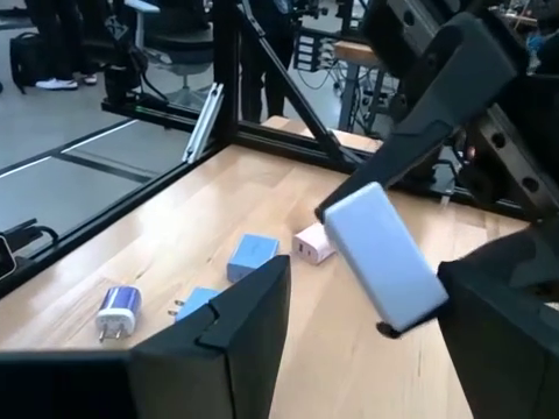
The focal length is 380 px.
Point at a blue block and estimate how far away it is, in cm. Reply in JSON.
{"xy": [255, 250], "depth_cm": 42.5}
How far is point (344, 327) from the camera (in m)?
0.385
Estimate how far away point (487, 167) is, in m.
0.163
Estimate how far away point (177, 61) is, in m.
2.623
